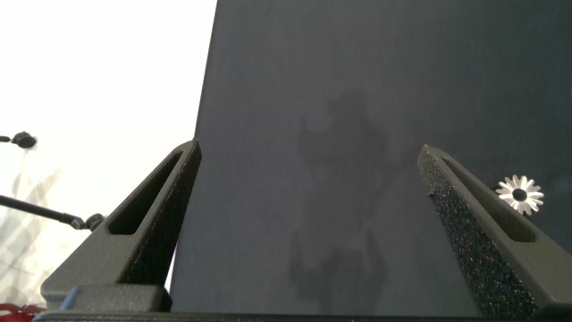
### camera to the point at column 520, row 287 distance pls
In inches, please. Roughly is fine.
3

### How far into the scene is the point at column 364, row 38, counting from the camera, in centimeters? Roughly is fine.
49

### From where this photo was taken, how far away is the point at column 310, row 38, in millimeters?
510

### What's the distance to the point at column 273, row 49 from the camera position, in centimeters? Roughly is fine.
52

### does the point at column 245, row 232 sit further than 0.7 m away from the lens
no

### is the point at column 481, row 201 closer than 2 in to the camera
no

